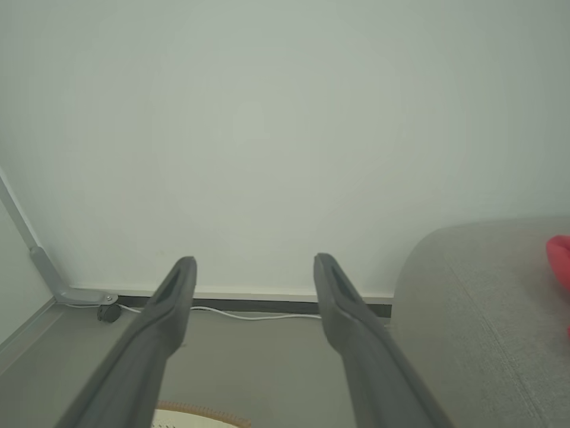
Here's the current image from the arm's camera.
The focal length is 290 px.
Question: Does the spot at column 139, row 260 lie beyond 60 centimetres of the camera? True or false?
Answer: true

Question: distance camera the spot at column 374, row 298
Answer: The spot at column 374, row 298 sits 75.0 centimetres from the camera.

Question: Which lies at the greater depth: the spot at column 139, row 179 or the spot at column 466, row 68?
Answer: As for the spot at column 139, row 179 and the spot at column 466, row 68, the farther away is the spot at column 139, row 179.

